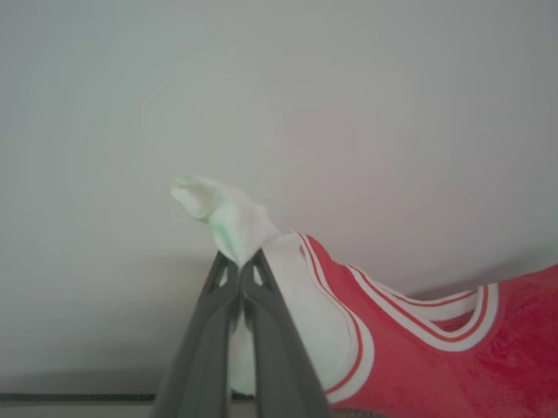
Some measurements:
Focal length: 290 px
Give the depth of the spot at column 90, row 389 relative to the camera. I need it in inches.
Depth: 8.9 in.
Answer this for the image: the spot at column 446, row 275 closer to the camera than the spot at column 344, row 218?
No
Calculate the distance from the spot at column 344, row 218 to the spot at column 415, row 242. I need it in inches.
It comes to 2.5 in.
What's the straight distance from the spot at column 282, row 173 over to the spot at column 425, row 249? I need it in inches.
It comes to 5.2 in.
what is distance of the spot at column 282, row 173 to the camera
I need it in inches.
Around 8.6 in.
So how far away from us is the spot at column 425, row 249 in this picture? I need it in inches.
9.7 in.
